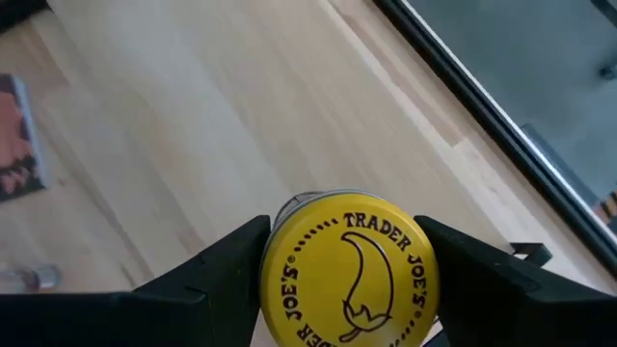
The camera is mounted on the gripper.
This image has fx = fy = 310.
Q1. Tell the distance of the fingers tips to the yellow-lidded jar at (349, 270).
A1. about 0.030 m

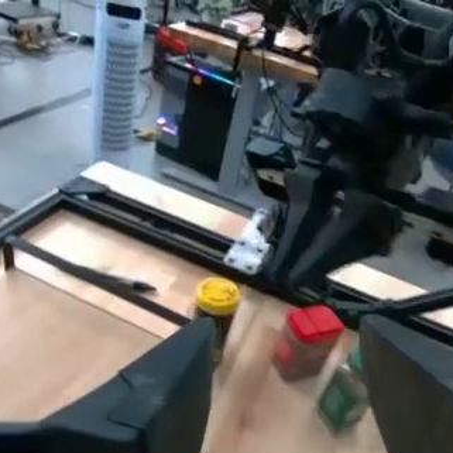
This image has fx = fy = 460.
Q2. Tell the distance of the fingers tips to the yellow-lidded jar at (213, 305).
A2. about 0.386 m

